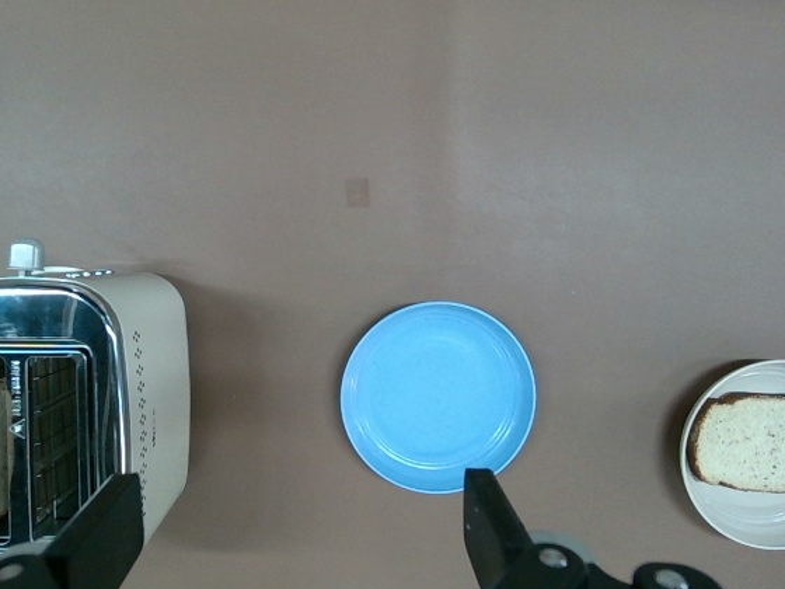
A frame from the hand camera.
Prompt: As the camera sees it, are both 'the gripper isn't left of the toaster' and 'the toaster isn't right of the gripper' true?
Response: yes

Prompt: Assuming x increases rightward, does the toaster have a larger x-coordinate than the image's centre pixel?
Response: no

